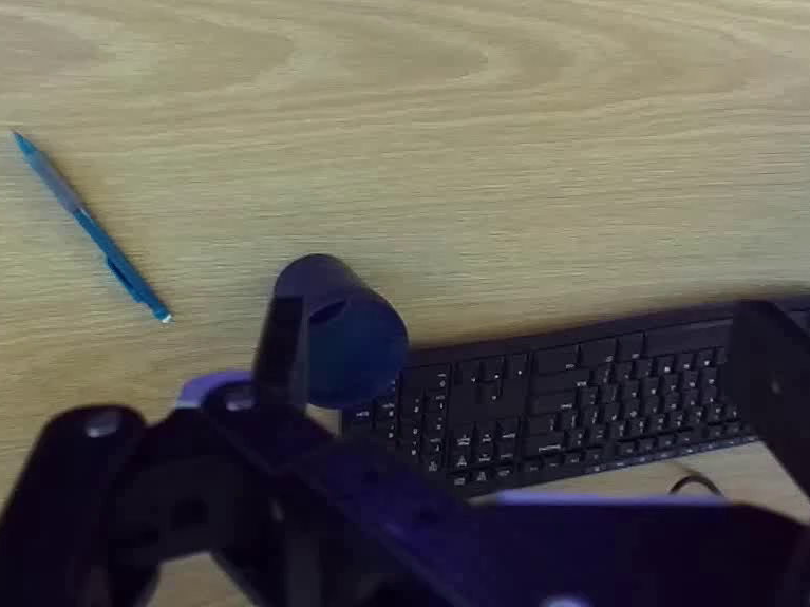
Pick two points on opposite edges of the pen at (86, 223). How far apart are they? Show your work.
Actual span: about 14.5 cm
Opposite edges: (13, 131), (166, 323)
Span in the image = sqrt((166 - 13)^2 + (323 - 131)^2) = 246 px
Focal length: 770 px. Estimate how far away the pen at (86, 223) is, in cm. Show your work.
Distance = focal length * actual span / span in the image = 770 * 14.5 / 246 = 45.4 cm
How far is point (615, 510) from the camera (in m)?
0.096
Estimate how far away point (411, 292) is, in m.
0.537
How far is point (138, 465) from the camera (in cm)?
10.3
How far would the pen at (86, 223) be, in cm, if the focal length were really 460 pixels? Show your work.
Distance = focal length * actual span / span in the image = 460 * 14.5 / 246 = 27.1 cm
